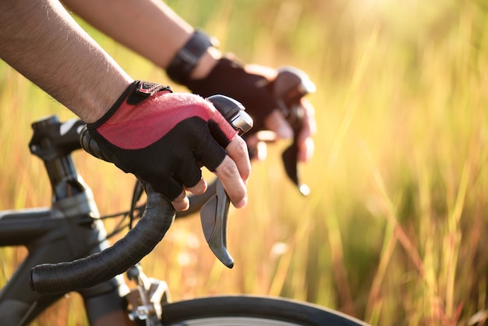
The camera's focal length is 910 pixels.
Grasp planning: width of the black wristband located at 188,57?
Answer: approximately 0.027m
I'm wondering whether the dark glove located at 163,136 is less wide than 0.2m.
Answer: yes
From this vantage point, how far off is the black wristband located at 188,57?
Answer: approximately 1.206m
